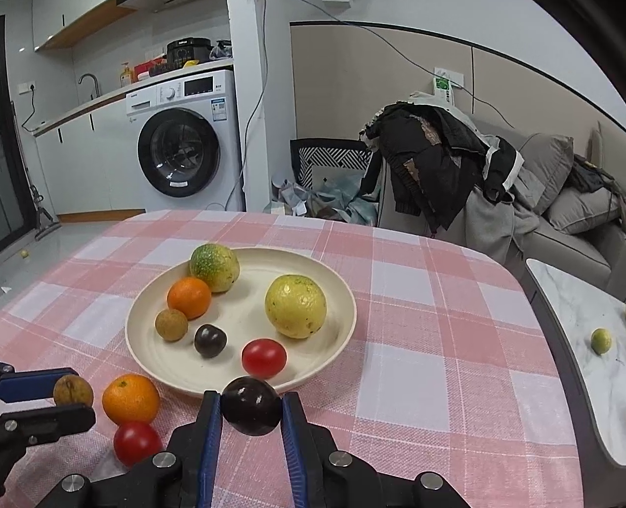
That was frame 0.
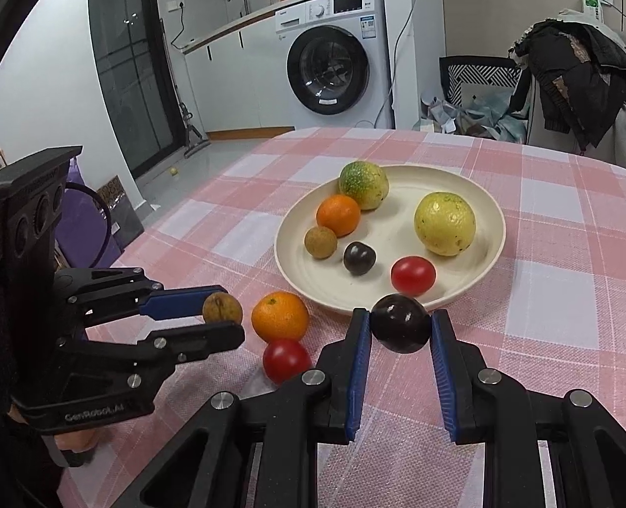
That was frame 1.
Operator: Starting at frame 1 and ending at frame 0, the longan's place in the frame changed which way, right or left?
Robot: left
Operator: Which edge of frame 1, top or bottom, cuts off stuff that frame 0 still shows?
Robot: top
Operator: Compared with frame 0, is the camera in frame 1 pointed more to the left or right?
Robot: left
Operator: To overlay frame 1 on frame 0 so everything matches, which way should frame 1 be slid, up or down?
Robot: down
